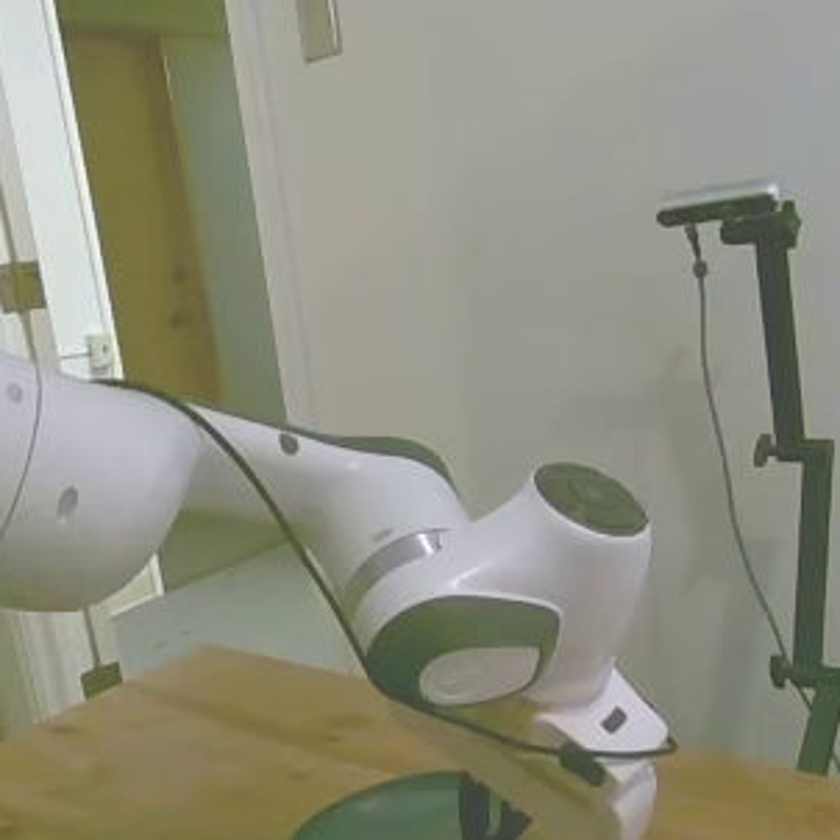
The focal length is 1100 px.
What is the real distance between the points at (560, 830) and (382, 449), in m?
0.280
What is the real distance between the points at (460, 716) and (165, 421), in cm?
33.3
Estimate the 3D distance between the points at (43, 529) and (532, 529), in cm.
26.5
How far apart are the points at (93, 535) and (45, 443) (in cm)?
4.4
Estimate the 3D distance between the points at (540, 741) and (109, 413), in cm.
34.4
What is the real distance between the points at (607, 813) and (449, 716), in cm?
12.7
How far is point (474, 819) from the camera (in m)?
0.797
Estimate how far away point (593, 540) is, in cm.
59.1
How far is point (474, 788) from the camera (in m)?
0.782
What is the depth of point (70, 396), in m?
0.471
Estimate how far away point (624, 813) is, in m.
0.673
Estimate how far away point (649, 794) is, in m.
0.690
